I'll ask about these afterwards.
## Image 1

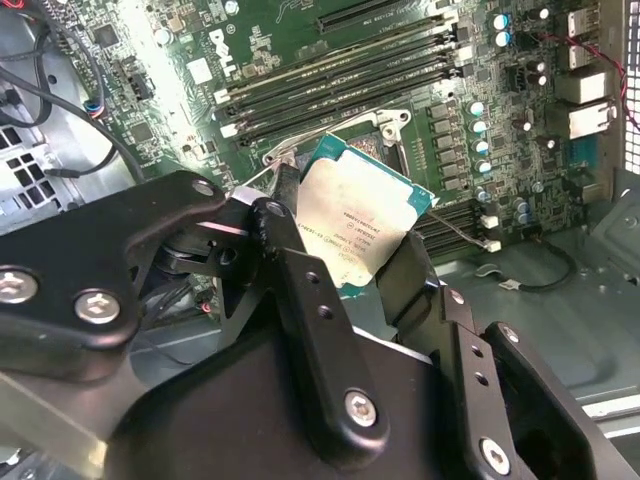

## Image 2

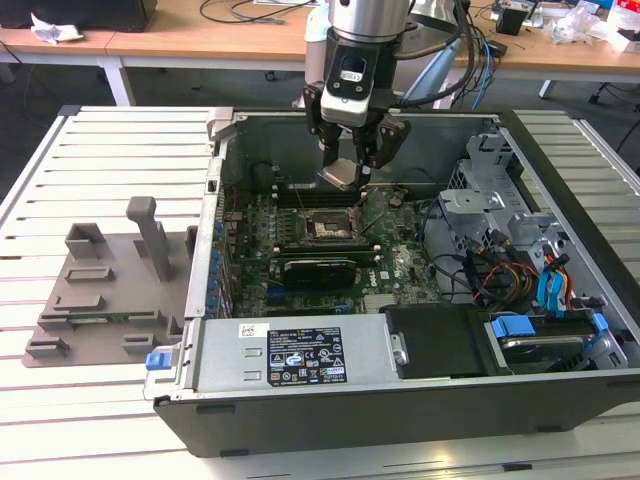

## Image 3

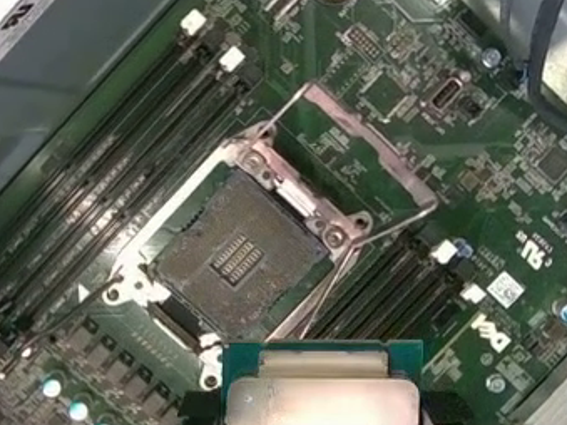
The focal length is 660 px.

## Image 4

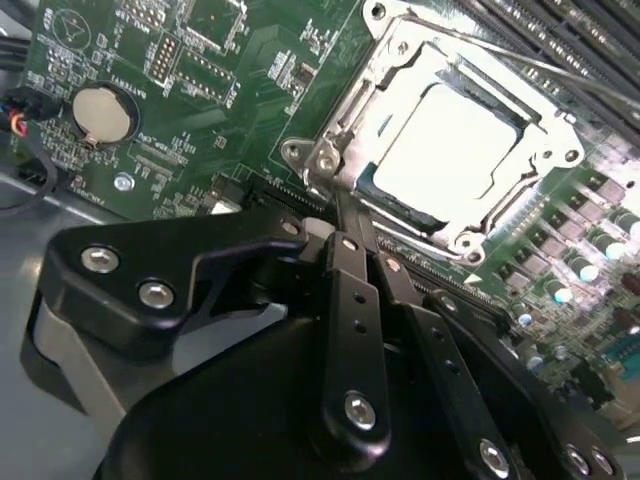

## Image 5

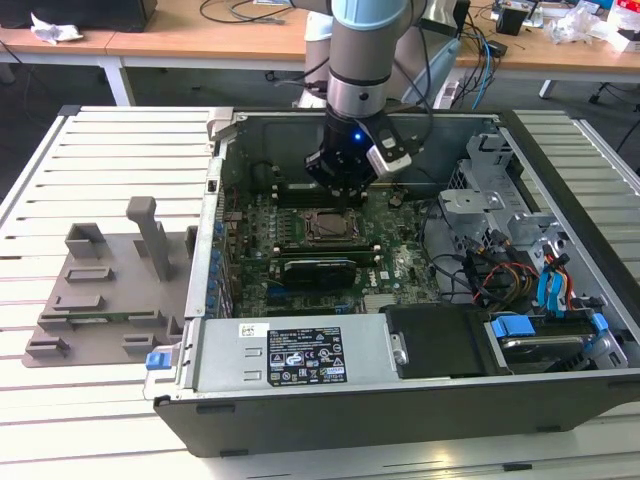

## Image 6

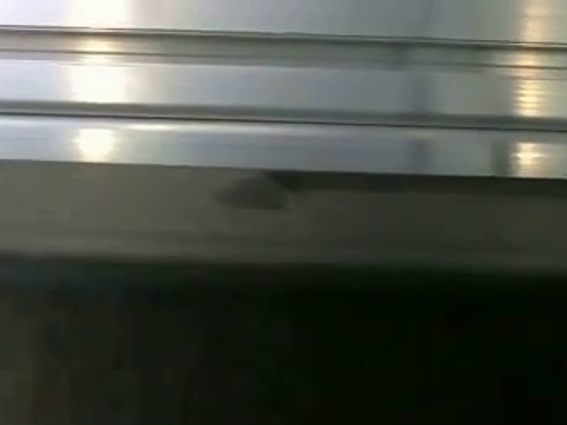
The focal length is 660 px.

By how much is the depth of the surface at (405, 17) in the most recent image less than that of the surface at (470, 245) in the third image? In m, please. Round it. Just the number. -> 0.08
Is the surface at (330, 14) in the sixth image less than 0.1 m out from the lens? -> no
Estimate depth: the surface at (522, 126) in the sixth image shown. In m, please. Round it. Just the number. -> 0.23
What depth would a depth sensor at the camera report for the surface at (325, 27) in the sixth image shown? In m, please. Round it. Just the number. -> 0.20
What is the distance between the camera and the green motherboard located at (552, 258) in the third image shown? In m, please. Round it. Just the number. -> 0.29
